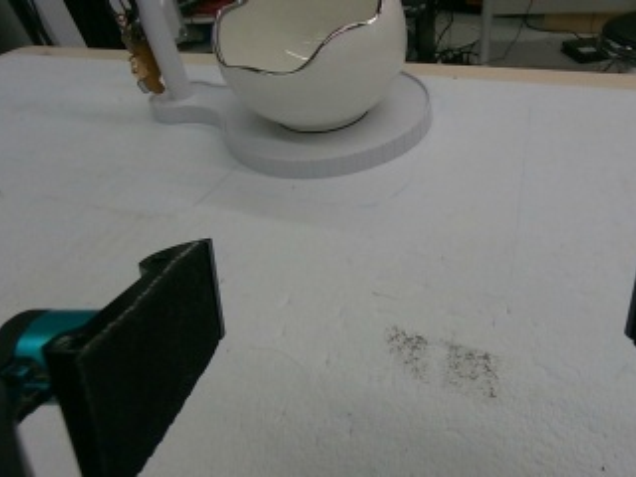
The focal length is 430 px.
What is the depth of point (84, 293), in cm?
23.5
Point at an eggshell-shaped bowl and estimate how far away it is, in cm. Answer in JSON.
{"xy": [311, 72], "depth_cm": 25.9}
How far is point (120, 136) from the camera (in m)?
0.370
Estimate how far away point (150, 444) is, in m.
0.066
